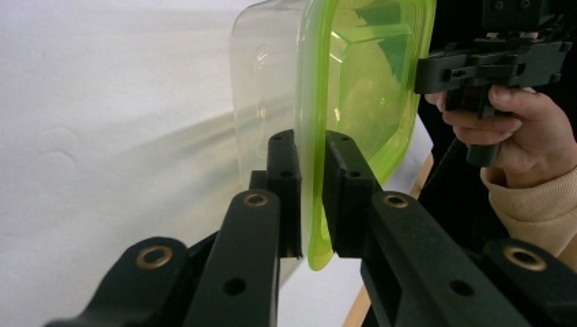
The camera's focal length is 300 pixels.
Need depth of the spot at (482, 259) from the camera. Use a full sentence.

The range from the camera to the spot at (482, 259) is 6.1 cm.

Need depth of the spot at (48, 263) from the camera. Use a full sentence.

The range from the camera to the spot at (48, 263) is 10.2 cm.

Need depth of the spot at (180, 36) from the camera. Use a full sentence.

The range from the camera to the spot at (180, 36) is 18.4 cm.

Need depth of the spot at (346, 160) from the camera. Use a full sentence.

The range from the camera to the spot at (346, 160) is 9.1 cm.

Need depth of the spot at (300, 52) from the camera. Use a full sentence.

The range from the camera to the spot at (300, 52) is 9.6 cm.

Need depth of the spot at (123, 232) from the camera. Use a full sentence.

The range from the camera to the spot at (123, 232) is 12.2 cm.

